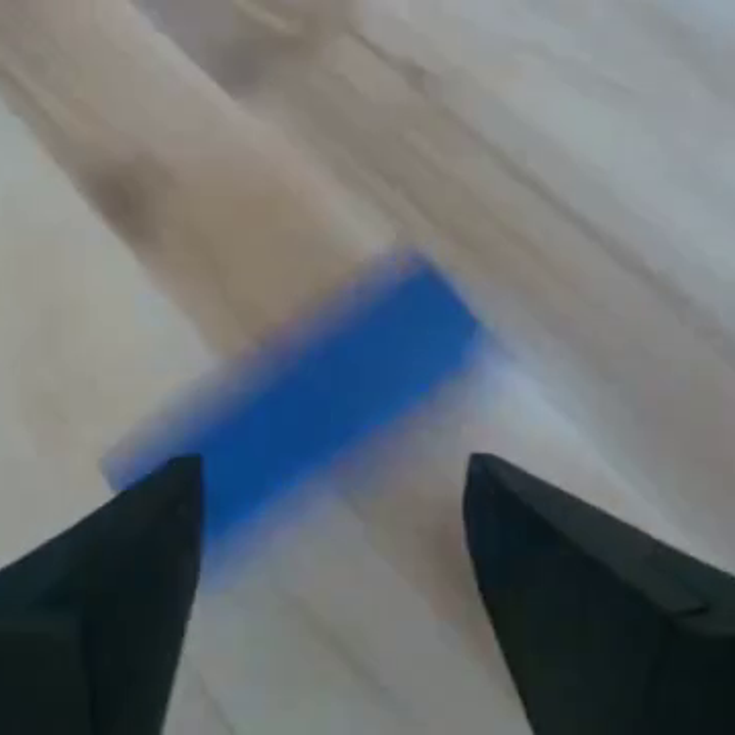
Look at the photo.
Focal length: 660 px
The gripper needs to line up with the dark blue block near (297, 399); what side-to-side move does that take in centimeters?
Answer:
Should be 0.6 centimetres left.
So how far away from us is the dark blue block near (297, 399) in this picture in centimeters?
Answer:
Maybe 13.9 centimetres.
